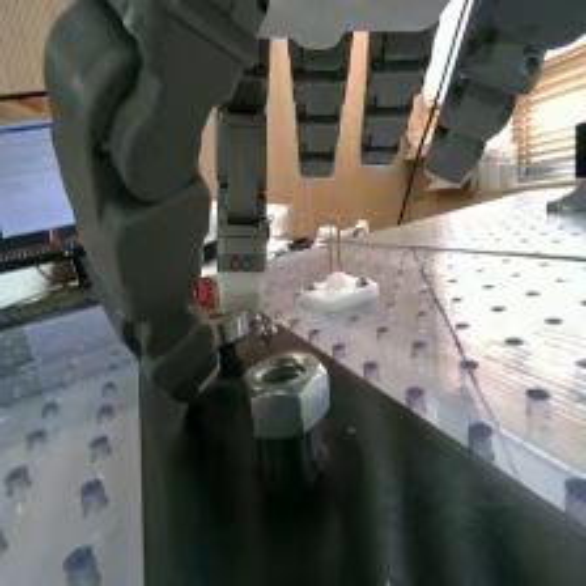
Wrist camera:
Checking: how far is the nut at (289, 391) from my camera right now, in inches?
Close to 3.0 inches.
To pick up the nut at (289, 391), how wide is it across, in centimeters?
1.7 centimeters
